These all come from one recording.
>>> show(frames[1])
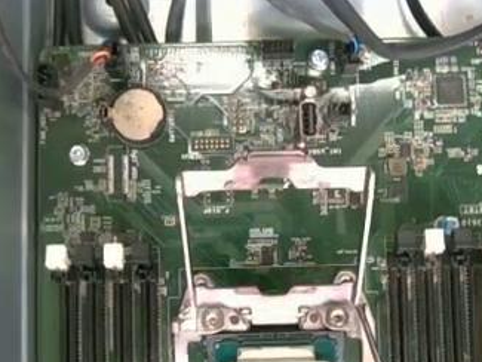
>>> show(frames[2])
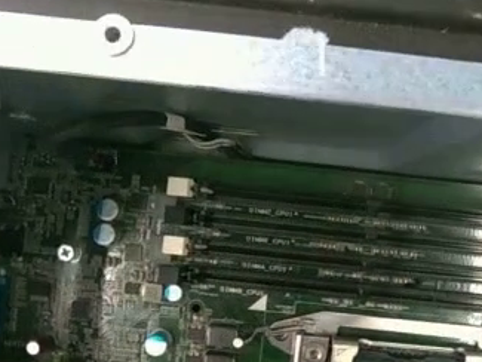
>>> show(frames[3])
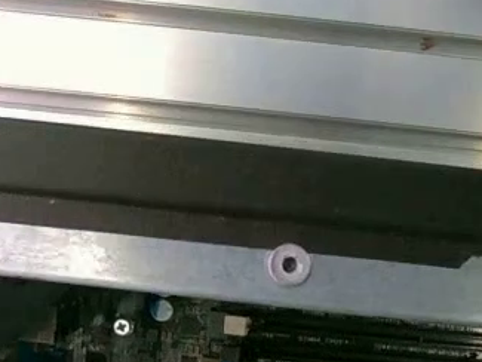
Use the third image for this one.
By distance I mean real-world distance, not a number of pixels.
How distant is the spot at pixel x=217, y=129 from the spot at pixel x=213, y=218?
I'd say 180 mm.

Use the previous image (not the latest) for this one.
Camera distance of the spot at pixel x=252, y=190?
Somewhere near 218 mm.

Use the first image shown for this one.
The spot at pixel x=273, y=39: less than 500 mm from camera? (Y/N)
Y

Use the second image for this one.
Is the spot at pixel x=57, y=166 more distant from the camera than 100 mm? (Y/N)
Y

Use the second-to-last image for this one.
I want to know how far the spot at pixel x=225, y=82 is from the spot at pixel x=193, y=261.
Roughly 149 mm.

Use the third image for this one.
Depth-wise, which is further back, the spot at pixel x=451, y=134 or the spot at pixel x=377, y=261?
The spot at pixel x=451, y=134 is more distant.

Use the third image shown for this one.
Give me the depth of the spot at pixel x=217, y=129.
Close to 247 mm.

